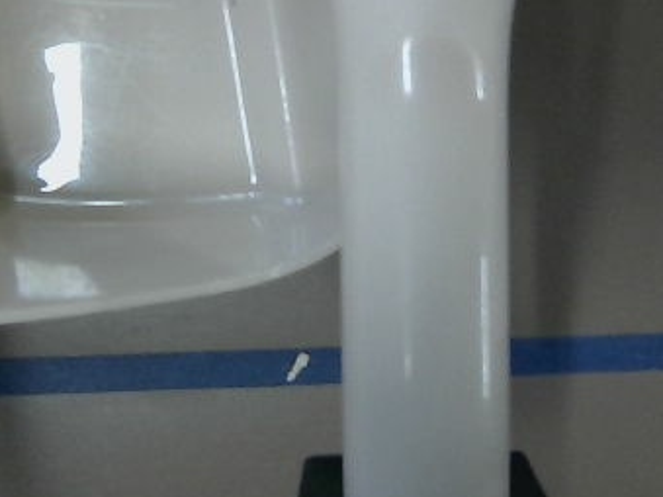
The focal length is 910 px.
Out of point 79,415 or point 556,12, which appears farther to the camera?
point 79,415

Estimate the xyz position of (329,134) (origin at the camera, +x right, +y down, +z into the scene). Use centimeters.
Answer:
(0.0, -2.5, 19.8)

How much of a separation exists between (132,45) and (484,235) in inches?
4.11

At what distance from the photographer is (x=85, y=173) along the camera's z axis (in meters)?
0.201

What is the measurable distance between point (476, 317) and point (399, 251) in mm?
13

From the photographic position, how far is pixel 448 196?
0.389 feet

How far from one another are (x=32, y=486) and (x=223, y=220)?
87 mm

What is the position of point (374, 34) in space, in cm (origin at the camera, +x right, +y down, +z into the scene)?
(0.6, -2.8, 11.8)

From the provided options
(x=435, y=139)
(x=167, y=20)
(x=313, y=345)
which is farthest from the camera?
(x=313, y=345)

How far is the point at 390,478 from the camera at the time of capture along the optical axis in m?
0.124

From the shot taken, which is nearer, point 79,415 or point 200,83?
point 200,83

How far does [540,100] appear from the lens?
0.656 feet

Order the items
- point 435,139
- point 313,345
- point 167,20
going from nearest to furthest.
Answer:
point 435,139 → point 167,20 → point 313,345

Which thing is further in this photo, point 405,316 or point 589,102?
point 589,102

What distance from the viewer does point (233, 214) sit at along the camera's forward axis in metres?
0.204

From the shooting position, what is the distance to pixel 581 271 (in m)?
0.214

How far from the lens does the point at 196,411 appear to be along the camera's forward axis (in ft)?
0.739

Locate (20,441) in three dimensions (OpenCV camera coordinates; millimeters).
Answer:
(-76, 47, 227)

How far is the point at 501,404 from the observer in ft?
0.408

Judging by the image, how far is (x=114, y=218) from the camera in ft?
0.668

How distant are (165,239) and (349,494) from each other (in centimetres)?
9.1

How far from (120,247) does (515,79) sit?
0.312ft
